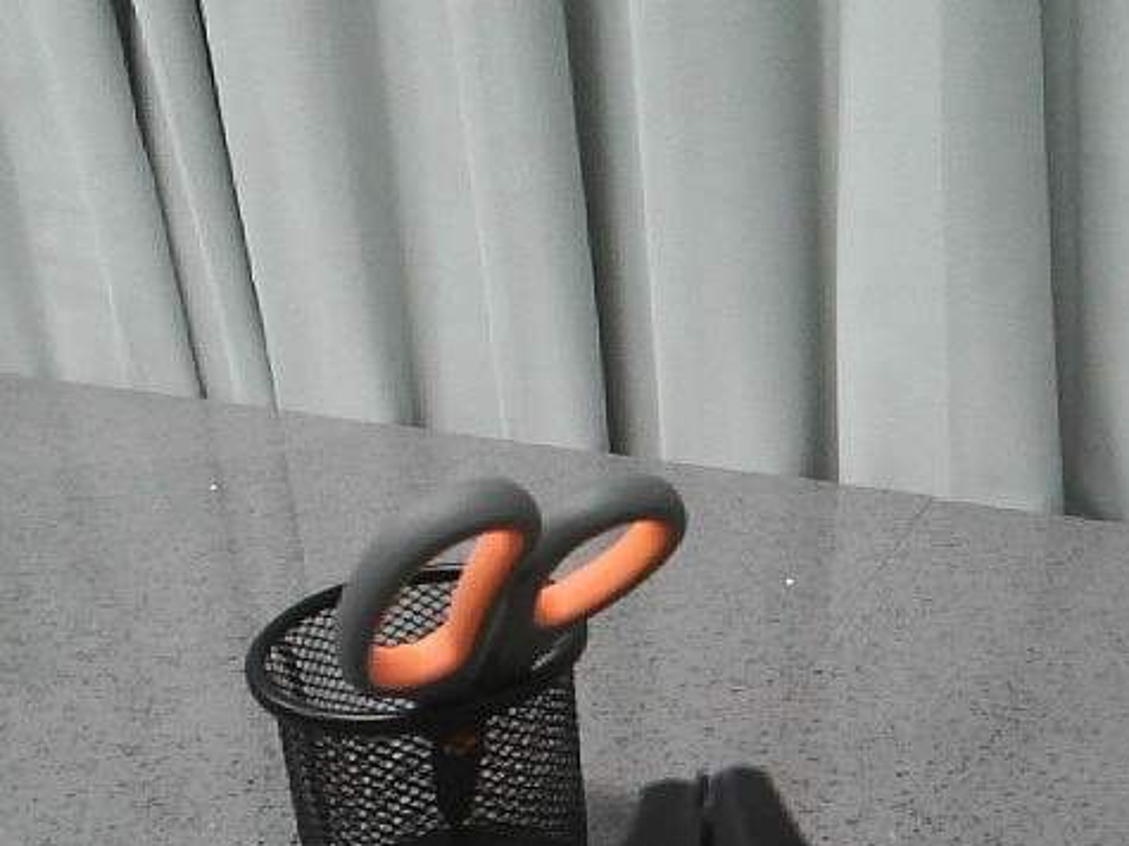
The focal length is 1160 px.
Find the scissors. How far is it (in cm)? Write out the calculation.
Position in the image: (509, 611)
Edges: (352, 683), (613, 476)
Apparent size = sqrt((613 - 352)^2 + (683 - 476)^2) = 333 px
Physical size ≈ 7.1 cm
Distance from the camera = focal length * physical size / apparent size = 1160 * 7.1 / 333 = 24.7 cm
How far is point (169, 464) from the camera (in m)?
0.736
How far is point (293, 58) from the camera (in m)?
0.730
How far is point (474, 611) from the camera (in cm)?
25.4
